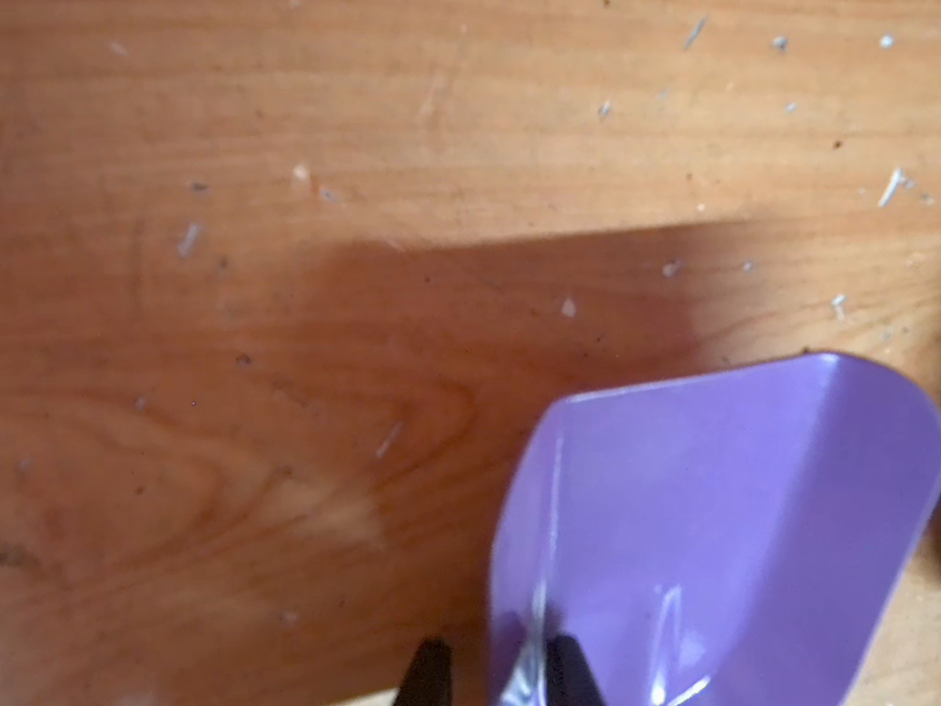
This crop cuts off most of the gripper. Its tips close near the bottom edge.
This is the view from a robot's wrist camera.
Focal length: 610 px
Identify whether the purple shovel located at <715, 515> is left or right of the gripper in the image. -> Right
Is the gripper going to be short of the purple shovel located at <715, 515> even after moving 1 centimeter in the direction it points? -> Yes
